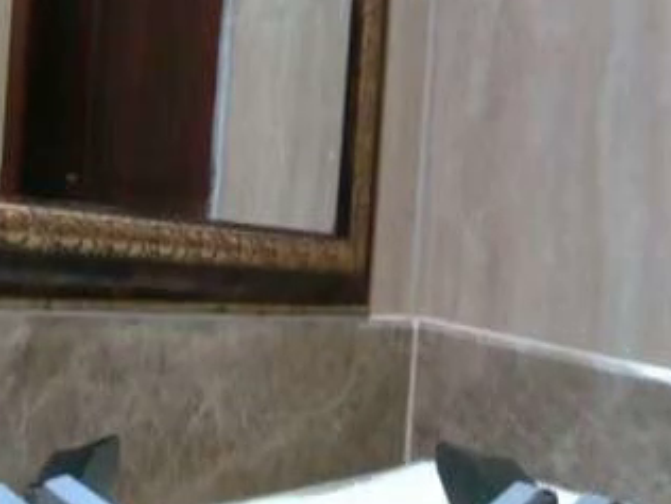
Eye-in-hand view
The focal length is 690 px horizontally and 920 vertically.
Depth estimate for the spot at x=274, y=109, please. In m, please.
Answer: around 0.866m
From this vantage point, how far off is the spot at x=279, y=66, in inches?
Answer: around 34.1in
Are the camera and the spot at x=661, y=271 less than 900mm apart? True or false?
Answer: true
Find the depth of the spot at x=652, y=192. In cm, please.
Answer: around 58.7cm
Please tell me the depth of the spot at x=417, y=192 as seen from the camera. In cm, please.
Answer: around 72.1cm
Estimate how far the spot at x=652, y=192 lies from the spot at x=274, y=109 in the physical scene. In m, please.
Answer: around 0.441m
